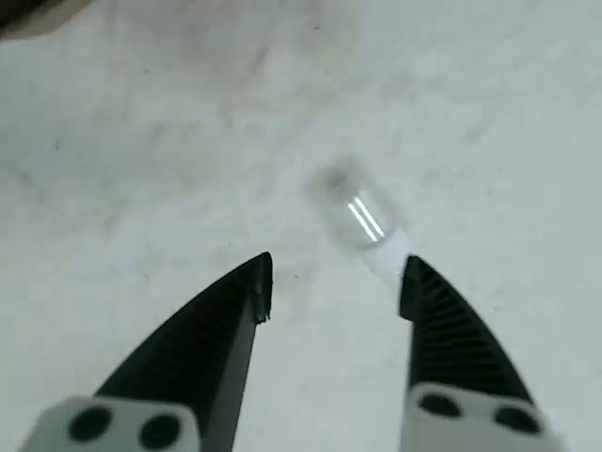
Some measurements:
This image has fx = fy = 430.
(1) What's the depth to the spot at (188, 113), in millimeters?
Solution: Close to 167 mm.
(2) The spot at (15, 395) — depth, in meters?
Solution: Somewhere near 0.200 m.
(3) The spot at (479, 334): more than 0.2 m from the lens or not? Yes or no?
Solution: No.
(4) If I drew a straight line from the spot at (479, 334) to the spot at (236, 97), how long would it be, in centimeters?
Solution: ~12.1 cm
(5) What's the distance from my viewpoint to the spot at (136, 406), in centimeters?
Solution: The spot at (136, 406) sits about 7.6 cm away.
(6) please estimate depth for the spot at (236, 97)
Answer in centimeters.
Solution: Looks like 16.8 cm.
